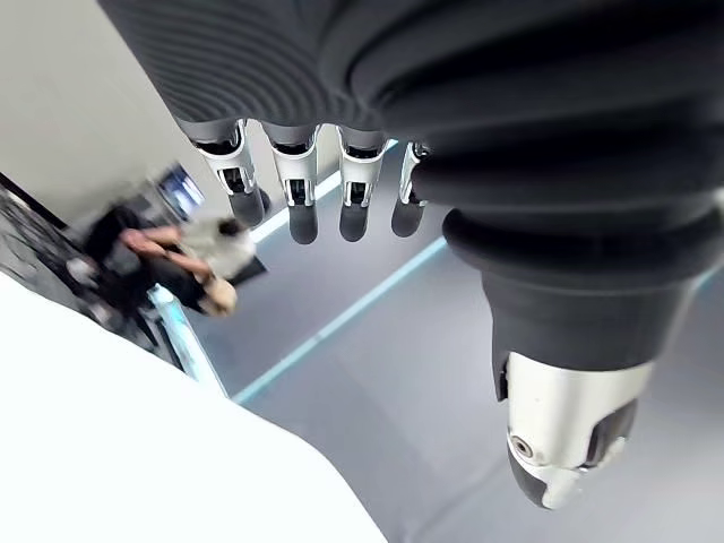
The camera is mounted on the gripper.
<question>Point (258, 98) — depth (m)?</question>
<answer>approx. 0.068 metres</answer>
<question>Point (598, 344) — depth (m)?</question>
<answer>approx. 0.069 metres</answer>
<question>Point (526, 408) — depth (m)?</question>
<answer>approx. 0.092 metres</answer>
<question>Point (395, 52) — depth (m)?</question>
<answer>approx. 0.048 metres</answer>
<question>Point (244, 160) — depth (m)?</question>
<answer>approx. 0.133 metres</answer>
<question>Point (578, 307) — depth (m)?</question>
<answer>approx. 0.065 metres</answer>
